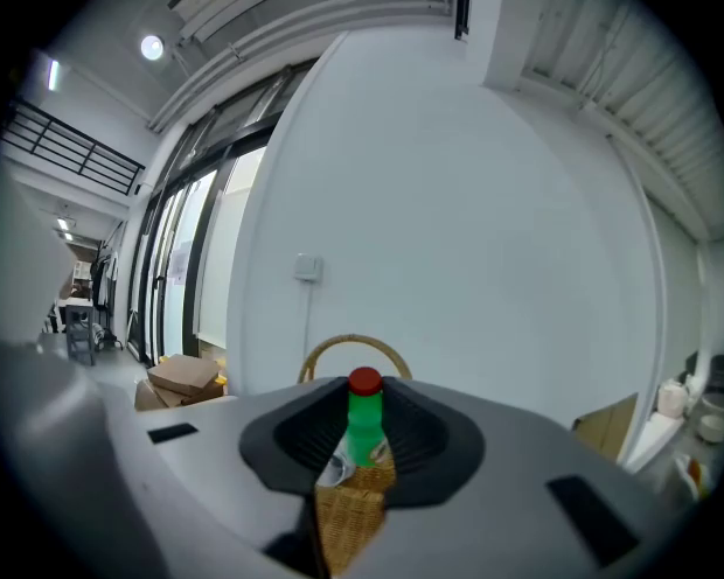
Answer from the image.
> Quick one: depth of the green bottle seen at [362, 430]? I need it in centimeters. A rough figure will do. Just the number.
11
> Please report the distance between the lens and the point at [472, 140]. I need it in centimeters. A rough figure will do. Just the number.
51
> Which is closer to the camera if you compare the point at [342, 299] and the point at [258, 211]?
point at [342, 299]
